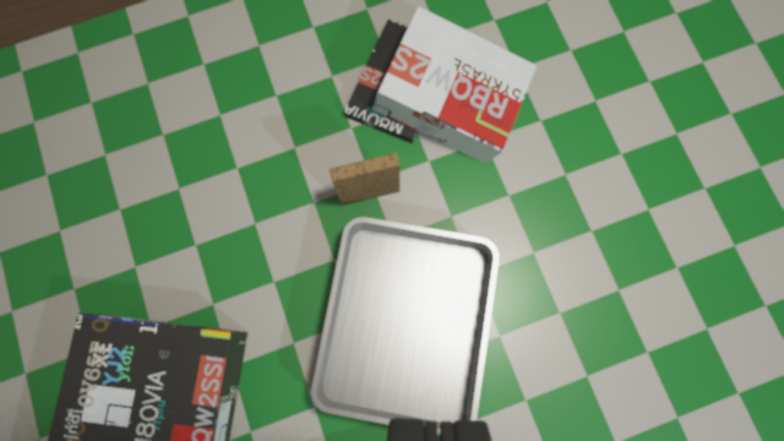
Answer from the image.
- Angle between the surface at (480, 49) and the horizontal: 11 degrees
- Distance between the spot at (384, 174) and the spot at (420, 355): 11.5 centimetres
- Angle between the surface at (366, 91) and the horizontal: 0 degrees
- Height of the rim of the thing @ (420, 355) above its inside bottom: 2.6 centimetres
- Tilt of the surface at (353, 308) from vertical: 90 degrees
